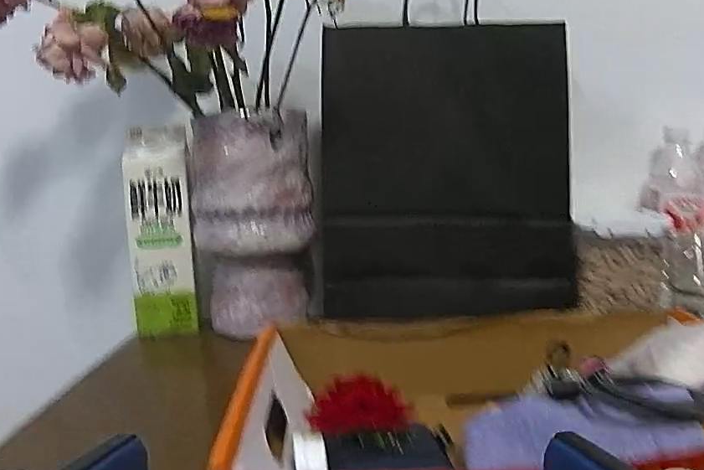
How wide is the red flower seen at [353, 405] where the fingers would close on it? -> 32 millimetres.
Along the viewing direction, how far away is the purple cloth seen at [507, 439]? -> 344 millimetres.
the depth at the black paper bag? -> 608 millimetres.
